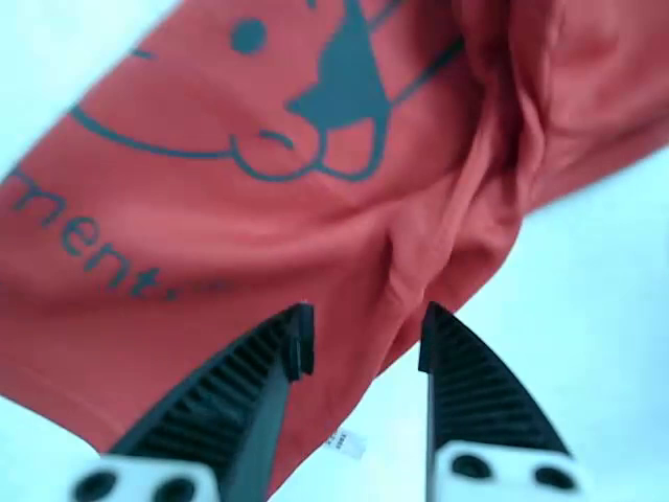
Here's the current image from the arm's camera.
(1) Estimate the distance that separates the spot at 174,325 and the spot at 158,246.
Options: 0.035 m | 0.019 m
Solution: 0.035 m
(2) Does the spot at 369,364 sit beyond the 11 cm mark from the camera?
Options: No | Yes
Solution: Yes
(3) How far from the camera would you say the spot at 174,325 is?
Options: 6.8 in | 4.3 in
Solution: 6.8 in
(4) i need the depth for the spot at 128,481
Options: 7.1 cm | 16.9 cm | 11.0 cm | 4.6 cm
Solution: 7.1 cm
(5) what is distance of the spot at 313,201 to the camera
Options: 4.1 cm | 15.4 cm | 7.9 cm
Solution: 15.4 cm
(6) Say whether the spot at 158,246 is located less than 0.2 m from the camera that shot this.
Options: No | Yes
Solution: Yes
